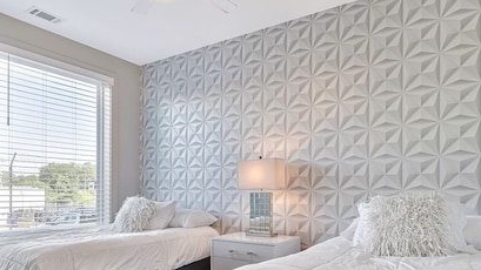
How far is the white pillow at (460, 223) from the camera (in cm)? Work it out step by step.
Opposite edges: (450, 201), (464, 252)
Actual size ≈ 33.5 cm
Size in pixels = √((464 − 450)² + (252 − 201)²) = 53 px
Focal length ≈ 350 px
Depth = focal length × actual size ÷ size in pixels = 350 × 33.5 ÷ 53 = 221.2 cm
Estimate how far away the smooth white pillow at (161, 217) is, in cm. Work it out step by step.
Opposite edges: (147, 229), (175, 202)
Actual size ≈ 40.9 cm
Size in pixels = √((175 − 147)² + (229 − 202)²) = 39 px
Depth = focal length × actual size ÷ size in pixels = 350 × 40.9 ÷ 39 = 367.1 cm
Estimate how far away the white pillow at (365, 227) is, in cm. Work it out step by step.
Opposite edges: (374, 196), (366, 251)
Actual size ≈ 36.4 cm
Size in pixels = √((374 − 366)² + (251 − 196)²) = 56 px
Depth = focal length × actual size ÷ size in pixels = 350 × 36.4 ÷ 56 = 227.5 cm
